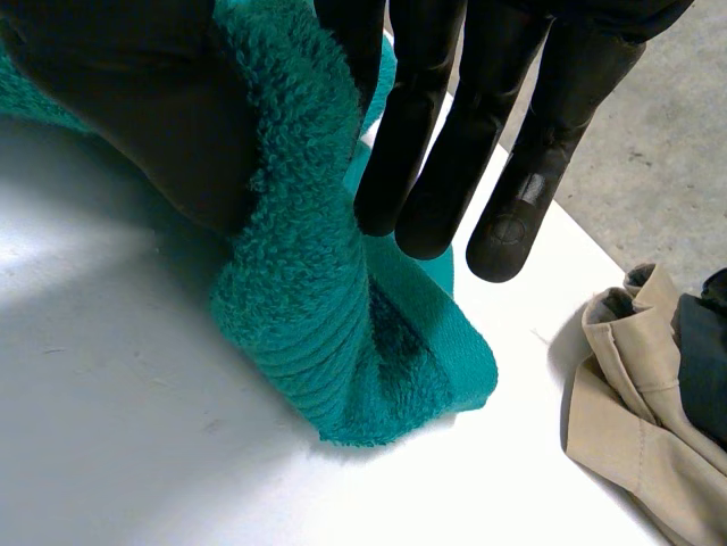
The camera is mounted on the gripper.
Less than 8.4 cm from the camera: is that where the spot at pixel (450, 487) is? No.
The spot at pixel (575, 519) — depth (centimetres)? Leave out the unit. 19.1
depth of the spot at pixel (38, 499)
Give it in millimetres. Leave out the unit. 90
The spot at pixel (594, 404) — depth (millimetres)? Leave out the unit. 236
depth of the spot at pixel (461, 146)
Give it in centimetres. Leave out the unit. 12.0
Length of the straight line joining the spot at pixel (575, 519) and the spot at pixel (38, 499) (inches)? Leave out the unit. 7.8
